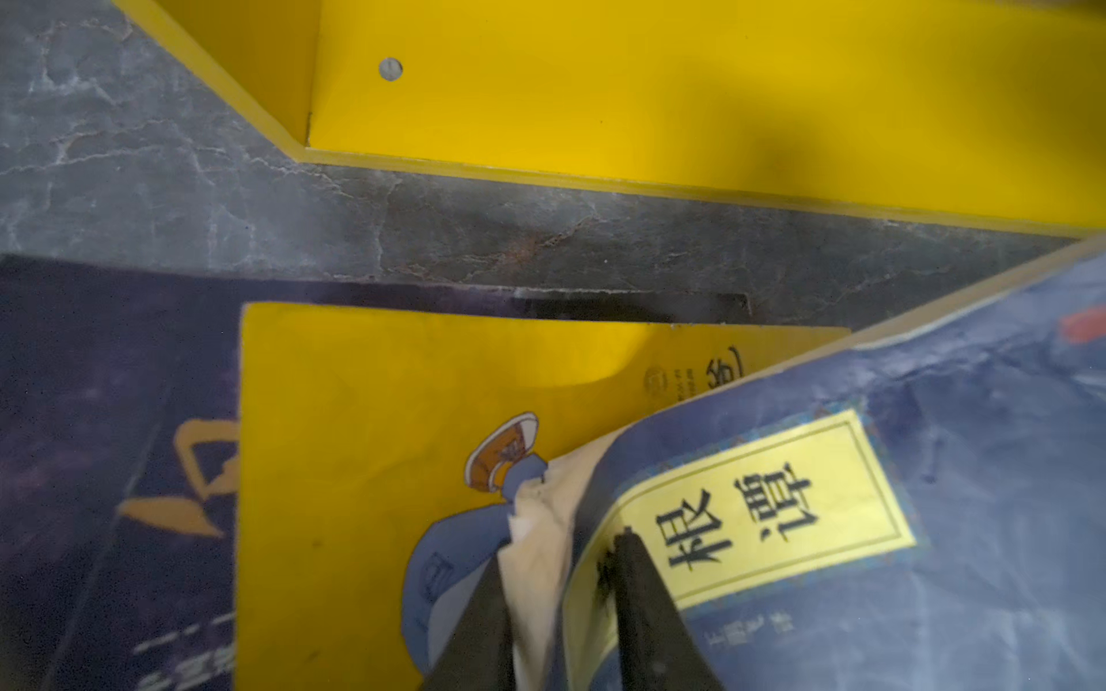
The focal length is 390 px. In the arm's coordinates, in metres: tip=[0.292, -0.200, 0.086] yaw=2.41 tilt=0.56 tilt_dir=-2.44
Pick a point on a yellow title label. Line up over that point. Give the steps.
Yellow title label: at (772, 497)
Spot straight below the gripper: (555, 565)
Error right in the picture ≈ 0.049 m
Error up in the picture ≈ 0.017 m
Picture right, in the arm's axes = (cos(yaw), sin(yaw)) = (cos(2.41), sin(2.41)) = (-0.744, 0.668)
Picture up, in the arm's axes = (-sin(yaw), cos(yaw)) = (-0.668, -0.744)
Move = error right · picture right + error up · picture up = 0.049 · (-0.744, 0.668) + 0.017 · (-0.668, -0.744) = (-0.048, 0.020) m
New position = tip + move = (0.292, -0.200) + (-0.048, 0.020) = (0.244, -0.180) m
Length of the move = √((-0.048)² + 0.020²) = 0.052 m
Lined up before the move (within 0.02 m)? 0.052 ≥ 0.02, so no
